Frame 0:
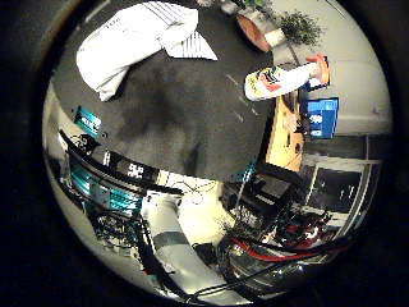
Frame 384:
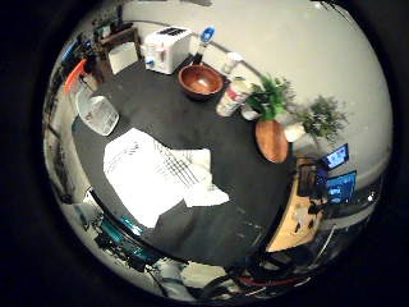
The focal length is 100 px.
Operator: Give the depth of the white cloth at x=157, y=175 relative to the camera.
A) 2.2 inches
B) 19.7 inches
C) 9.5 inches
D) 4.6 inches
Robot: C
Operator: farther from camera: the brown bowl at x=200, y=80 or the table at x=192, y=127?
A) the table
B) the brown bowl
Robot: B
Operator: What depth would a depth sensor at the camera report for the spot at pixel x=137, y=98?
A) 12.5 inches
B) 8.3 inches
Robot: A
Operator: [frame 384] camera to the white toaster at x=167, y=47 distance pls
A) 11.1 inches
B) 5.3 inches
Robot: A
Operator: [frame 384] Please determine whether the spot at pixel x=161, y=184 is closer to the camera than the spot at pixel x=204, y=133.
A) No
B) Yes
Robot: B
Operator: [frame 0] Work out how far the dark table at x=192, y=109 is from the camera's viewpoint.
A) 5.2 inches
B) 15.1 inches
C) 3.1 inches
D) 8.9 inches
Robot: D
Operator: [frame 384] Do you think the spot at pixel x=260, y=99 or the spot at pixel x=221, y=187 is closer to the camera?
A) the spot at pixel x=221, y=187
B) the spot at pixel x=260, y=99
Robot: A
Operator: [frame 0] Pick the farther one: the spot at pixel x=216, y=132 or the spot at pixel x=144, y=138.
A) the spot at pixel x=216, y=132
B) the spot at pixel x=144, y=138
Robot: A
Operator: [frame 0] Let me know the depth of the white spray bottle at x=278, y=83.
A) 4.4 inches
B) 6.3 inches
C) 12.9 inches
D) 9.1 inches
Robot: D
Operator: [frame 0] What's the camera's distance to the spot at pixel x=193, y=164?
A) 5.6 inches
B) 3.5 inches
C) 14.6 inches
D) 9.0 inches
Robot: D
